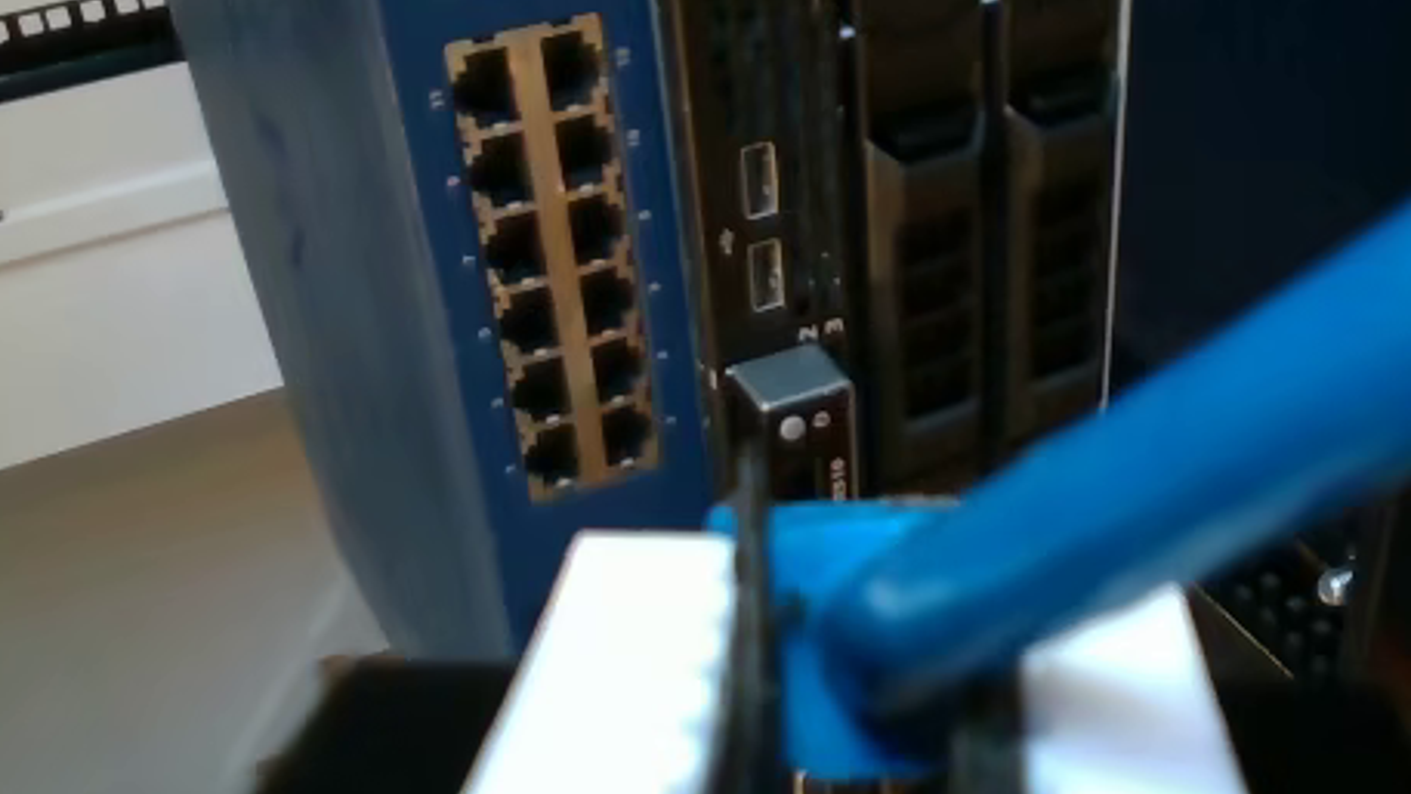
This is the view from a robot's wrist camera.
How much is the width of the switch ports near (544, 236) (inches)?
About 1.0 inches.
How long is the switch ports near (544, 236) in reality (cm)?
Around 8.7 centimeters long.
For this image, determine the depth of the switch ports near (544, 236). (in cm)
Somewhere near 33.8 centimeters.
